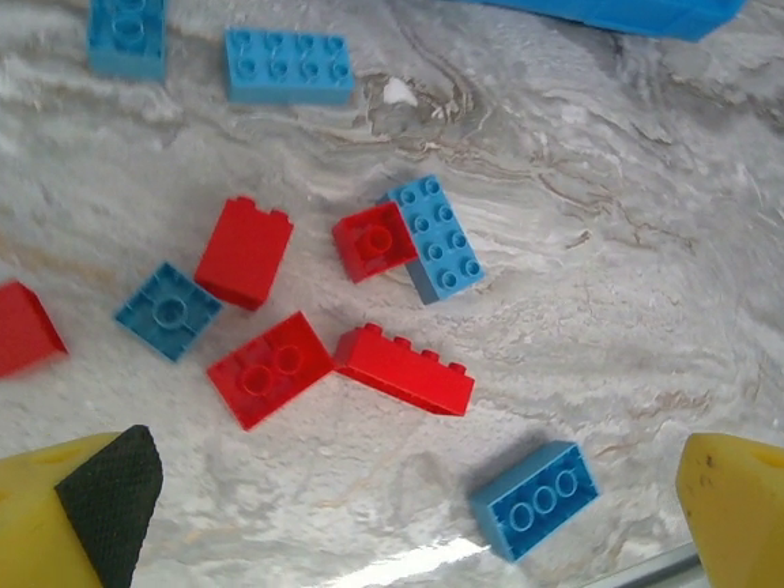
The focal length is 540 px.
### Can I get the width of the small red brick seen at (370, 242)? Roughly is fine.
0.04 metres

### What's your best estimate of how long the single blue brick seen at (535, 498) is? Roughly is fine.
0.07 metres

